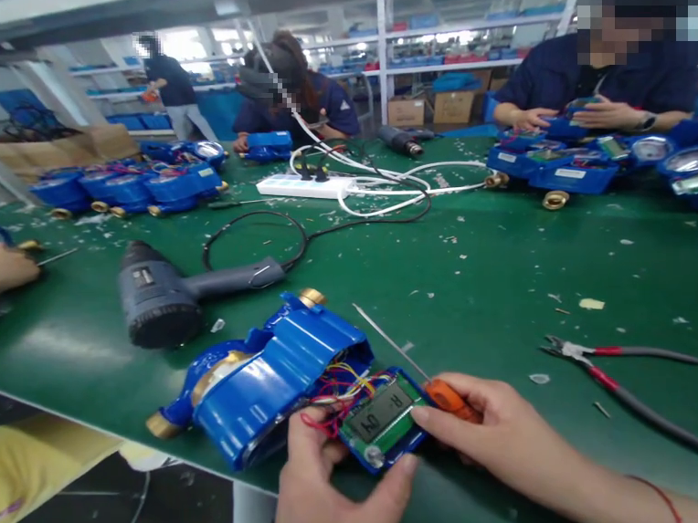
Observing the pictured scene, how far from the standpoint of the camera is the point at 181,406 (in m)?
0.257

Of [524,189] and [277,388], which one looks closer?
[277,388]

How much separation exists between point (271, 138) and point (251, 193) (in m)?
0.315

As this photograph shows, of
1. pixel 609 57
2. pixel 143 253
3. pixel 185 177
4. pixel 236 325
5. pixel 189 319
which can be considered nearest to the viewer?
pixel 189 319

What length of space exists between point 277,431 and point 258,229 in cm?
43.9

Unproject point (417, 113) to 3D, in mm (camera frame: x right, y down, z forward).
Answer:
(943, -2749, 3793)

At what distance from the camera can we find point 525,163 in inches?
20.60

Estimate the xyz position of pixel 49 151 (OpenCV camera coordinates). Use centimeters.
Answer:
(-71.7, -35.4, 67.1)

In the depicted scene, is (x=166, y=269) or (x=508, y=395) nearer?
(x=508, y=395)

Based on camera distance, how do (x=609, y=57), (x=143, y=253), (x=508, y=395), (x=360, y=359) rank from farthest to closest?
(x=609, y=57) → (x=143, y=253) → (x=360, y=359) → (x=508, y=395)

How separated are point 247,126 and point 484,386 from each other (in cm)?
136.1

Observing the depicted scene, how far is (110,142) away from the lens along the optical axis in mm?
780

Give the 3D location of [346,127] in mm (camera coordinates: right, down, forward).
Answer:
(-12, -703, 1074)

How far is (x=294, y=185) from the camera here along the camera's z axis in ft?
2.199

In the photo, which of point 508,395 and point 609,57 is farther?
point 609,57

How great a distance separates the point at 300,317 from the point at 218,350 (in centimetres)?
9.0

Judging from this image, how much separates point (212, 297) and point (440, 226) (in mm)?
394

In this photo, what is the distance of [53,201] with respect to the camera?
686 millimetres

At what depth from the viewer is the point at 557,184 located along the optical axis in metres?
0.494

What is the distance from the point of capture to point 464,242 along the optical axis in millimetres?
469

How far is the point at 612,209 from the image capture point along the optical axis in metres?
0.517

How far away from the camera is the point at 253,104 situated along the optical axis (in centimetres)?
105.7

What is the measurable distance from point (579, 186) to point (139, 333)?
69.3cm
